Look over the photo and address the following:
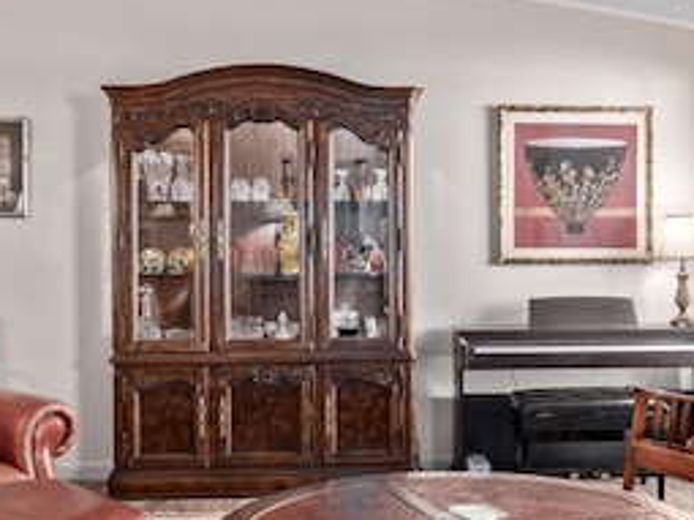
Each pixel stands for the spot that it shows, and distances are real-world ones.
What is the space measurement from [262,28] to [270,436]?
204 centimetres

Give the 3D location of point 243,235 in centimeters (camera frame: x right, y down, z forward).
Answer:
(-48, -12, 454)

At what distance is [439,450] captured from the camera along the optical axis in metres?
4.90

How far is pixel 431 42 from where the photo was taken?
16.0 feet

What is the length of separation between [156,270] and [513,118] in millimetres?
1918

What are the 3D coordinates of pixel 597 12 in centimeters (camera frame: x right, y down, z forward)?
(128, -126, 479)

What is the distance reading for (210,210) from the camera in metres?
4.45

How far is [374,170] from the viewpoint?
452 centimetres

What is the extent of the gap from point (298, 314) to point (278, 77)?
1.10 metres

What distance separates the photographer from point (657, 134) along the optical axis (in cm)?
484

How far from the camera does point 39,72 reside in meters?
4.88

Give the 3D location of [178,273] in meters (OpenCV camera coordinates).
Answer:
(-0.78, 0.06, 4.54)

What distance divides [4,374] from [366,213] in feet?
6.55

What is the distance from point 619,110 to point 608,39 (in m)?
0.37

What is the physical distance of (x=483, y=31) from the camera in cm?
485

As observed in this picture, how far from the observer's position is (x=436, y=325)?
4893 millimetres

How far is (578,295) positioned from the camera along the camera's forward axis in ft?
15.8

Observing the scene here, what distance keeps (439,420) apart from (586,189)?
4.61 feet
